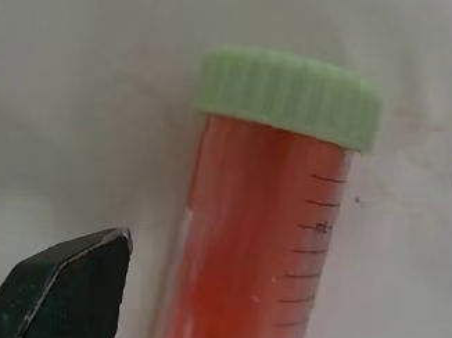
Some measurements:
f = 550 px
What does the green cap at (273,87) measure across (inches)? 0.5 in
